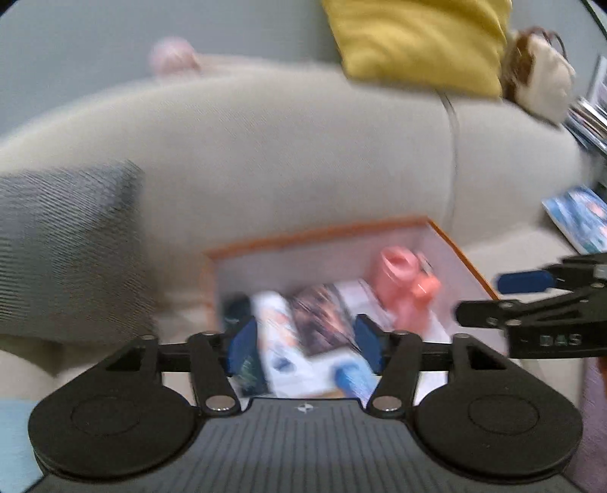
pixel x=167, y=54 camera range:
324 millimeters
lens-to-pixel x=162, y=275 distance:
363 millimeters
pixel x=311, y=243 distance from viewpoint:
338 millimeters
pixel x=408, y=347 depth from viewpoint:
89 millimeters
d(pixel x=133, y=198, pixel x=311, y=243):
205 millimeters
